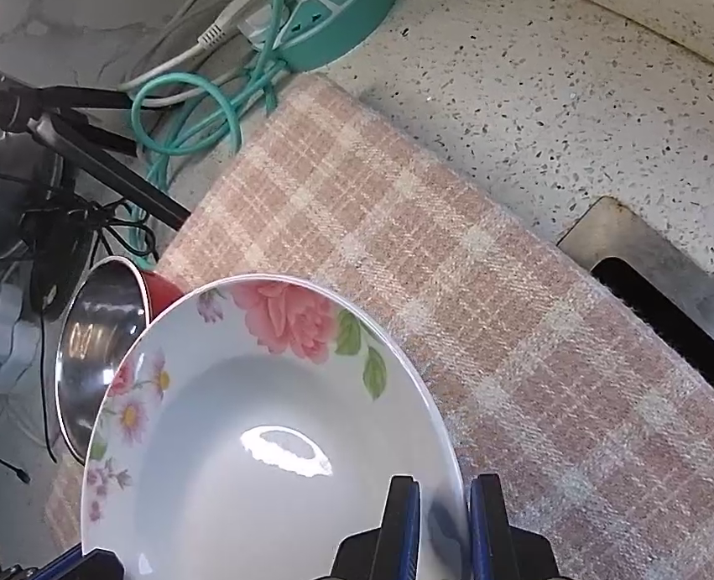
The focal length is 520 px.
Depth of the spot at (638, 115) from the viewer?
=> ~0.215 m
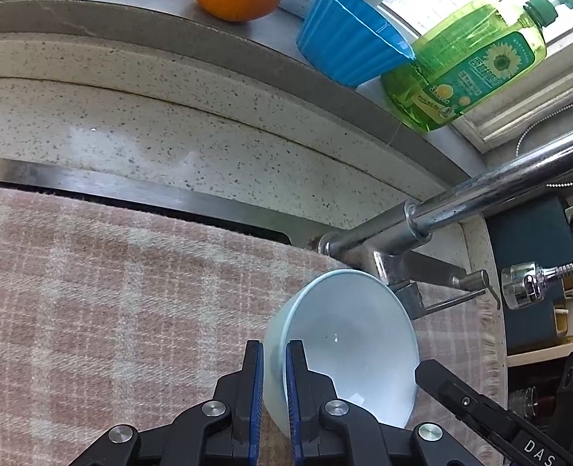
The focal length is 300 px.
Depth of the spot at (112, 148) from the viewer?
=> ~0.213 m
